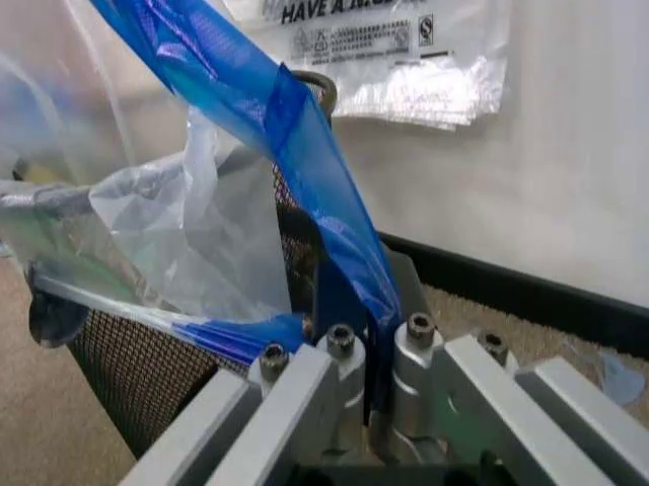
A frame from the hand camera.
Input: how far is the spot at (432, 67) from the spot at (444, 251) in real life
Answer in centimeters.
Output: 20.0 cm
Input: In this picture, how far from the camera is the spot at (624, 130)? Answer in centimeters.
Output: 31.2 cm
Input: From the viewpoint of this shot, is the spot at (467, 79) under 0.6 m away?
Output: Yes
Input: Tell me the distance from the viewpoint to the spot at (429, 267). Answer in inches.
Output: 19.0 in
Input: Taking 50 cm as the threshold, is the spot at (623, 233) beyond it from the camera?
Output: No
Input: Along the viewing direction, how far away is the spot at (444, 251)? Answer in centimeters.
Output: 46.7 cm
